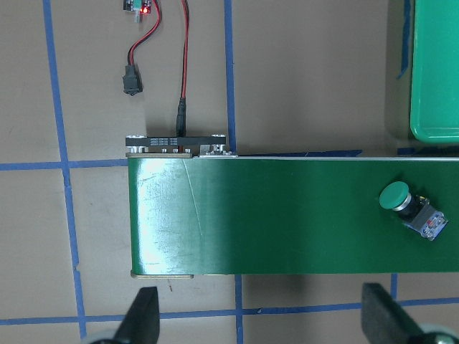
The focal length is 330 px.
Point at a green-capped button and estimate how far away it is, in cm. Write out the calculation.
Position in the image: (392, 196)
Edges: (382, 207), (405, 183)
Apparent span = √((405 − 382)² + (207 − 183)²) = 33 px
Real span ≈ 3.9 cm
Distance from the camera = focal length × real span ÷ apparent span = 330 × 3.9 ÷ 33 = 39.0 cm
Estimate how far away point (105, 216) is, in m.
0.487
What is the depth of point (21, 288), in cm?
50.1
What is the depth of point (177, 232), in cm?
41.6
